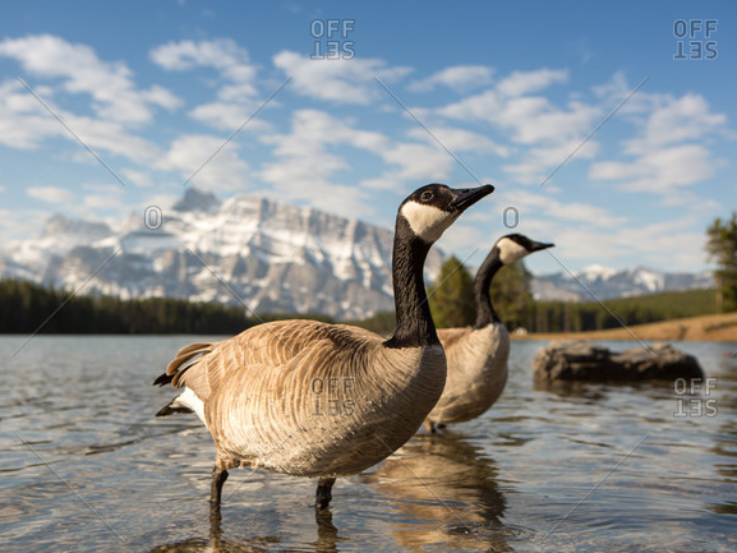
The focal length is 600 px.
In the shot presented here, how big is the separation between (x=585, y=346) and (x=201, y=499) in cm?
2072

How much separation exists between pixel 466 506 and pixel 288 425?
9.29 ft

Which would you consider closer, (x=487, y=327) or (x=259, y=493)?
(x=259, y=493)

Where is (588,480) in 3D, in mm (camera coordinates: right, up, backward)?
(3056, -2848, -8474)

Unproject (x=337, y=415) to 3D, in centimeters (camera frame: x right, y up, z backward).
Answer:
(-28, -126, -545)

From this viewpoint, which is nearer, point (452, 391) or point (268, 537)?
point (268, 537)

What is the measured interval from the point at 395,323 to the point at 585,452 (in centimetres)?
598

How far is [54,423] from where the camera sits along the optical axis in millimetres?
12763

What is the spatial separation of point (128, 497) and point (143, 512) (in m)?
0.75

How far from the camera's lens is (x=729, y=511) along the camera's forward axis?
23.1ft

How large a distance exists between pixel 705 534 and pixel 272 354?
480 cm

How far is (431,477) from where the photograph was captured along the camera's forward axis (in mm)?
8607

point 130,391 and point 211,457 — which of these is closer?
point 211,457

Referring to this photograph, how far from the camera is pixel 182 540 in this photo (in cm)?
579

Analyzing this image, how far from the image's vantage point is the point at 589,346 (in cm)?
2504

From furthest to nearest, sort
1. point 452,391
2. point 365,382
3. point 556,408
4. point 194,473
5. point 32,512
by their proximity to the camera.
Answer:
point 556,408, point 452,391, point 194,473, point 32,512, point 365,382

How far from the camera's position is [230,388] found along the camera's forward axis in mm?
6153

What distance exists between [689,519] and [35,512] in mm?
7330

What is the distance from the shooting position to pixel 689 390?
69.8ft

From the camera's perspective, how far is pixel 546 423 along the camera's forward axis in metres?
13.7

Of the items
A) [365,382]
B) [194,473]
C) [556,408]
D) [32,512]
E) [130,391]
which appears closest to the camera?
[365,382]

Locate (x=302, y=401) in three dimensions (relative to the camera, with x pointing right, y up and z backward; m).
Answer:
(-0.60, -1.14, -5.46)

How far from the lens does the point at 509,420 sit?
14.2 metres
